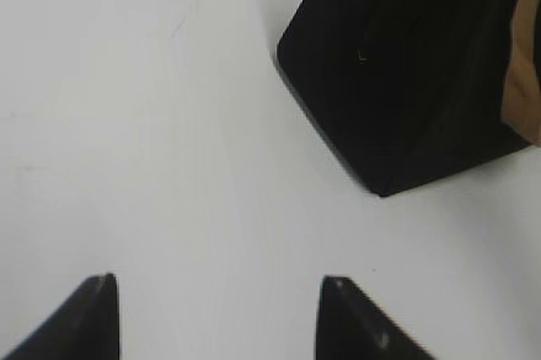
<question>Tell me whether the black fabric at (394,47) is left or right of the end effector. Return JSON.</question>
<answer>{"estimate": "right"}</answer>
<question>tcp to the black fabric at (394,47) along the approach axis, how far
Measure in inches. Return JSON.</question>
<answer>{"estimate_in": 10.3}</answer>
